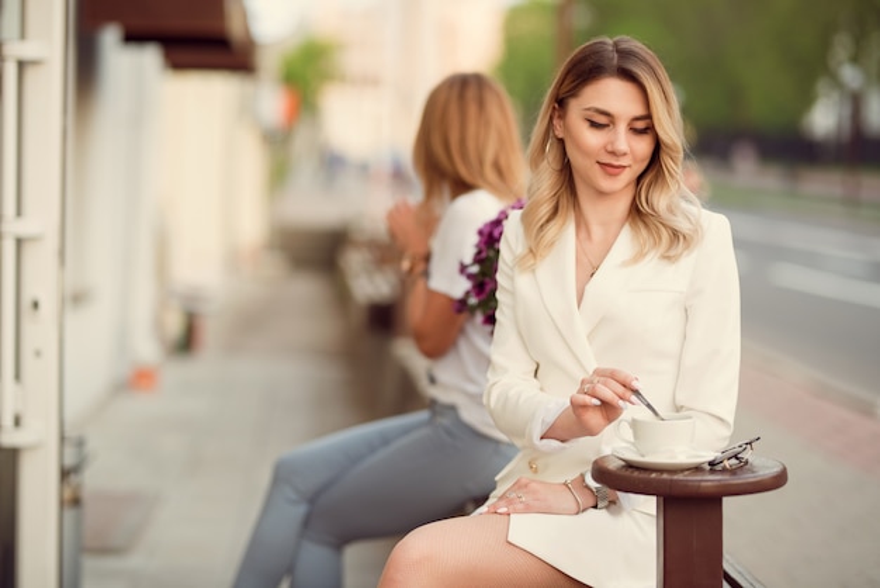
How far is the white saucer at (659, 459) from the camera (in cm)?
232.2
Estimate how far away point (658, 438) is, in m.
2.340
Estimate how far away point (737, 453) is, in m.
2.361
